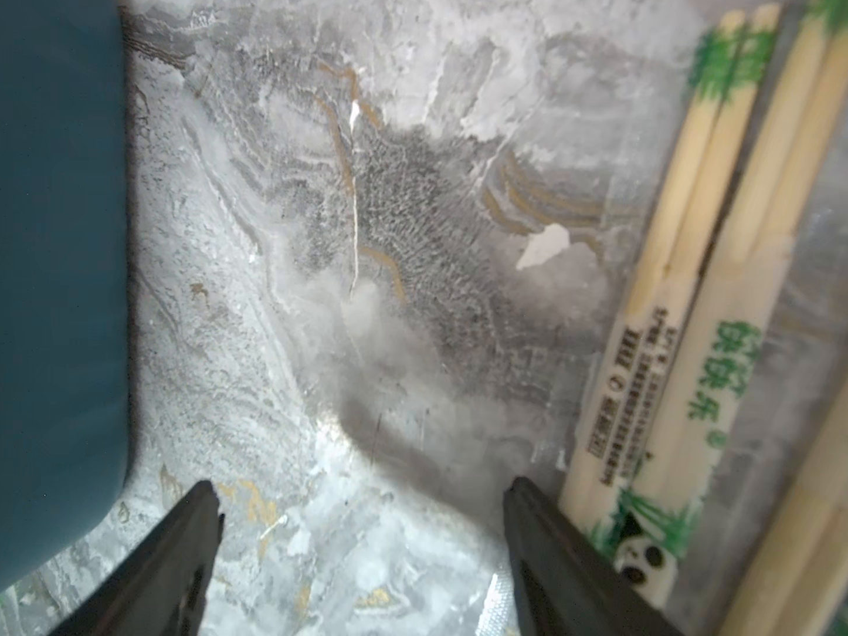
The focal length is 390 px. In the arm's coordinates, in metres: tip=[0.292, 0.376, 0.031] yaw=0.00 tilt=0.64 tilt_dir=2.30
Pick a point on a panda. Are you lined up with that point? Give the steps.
Panda: at (644, 561)
Where the gripper would land if lowered vertically: (396, 472)
Offset right in the image ≈ 0.057 m
Offset up in the image ≈ -0.004 m
Image right, in the arm's axes = (cos(yaw), sin(yaw)) = (cos(0.00), sin(0.00)) = (1.000, 0.000)
Image up, in the arm's axes = (-sin(yaw), cos(yaw)) = (0.000, 1.000)
Move = offset right × image right + offset up × image up = 0.057 × (1.000, 0.000) + (-0.004) × (0.000, 1.000) = (0.057, -0.004) m
New position = tip + move = (0.292, 0.376) + (0.057, -0.004) = (0.349, 0.372) m
Distance to move = √(0.057² + (-0.004)²) = 0.057 m
Lined up (within 0.02 m)? 0.057 ≥ 0.02, so no
